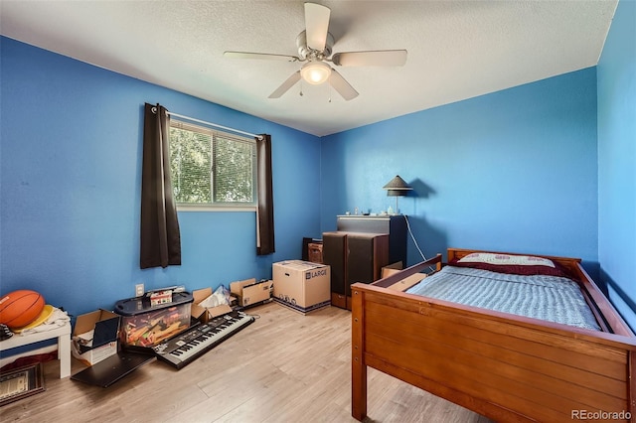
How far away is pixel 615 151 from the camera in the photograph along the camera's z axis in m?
1.79

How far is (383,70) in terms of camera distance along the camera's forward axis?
241cm

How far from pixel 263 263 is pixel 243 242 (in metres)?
0.44

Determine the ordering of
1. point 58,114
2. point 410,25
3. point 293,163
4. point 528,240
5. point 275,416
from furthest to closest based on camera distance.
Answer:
point 293,163
point 528,240
point 58,114
point 410,25
point 275,416

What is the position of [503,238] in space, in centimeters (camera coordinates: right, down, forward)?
(204, 30, 282)

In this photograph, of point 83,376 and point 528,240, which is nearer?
point 83,376

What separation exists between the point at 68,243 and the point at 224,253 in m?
1.43

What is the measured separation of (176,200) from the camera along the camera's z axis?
2867mm

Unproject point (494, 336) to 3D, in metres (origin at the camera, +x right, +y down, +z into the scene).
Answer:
(0.74, 0.53, 1.08)

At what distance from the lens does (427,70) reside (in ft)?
7.86

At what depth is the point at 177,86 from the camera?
2.74m

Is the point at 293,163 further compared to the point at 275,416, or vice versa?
the point at 293,163

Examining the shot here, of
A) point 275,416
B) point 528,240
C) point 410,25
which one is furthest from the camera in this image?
point 528,240

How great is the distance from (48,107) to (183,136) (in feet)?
3.53

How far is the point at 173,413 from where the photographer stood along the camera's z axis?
154cm

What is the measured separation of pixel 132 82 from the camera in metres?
2.54

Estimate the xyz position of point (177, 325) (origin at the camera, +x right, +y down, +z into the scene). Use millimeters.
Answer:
(-1354, 1095, 2473)

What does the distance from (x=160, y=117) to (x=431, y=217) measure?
3343 mm

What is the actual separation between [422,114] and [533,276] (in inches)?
88.5

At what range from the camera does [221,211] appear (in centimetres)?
322

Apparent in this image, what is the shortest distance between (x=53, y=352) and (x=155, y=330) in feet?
2.41

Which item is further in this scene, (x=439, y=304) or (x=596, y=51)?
(x=596, y=51)

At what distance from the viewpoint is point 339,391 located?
1.74m
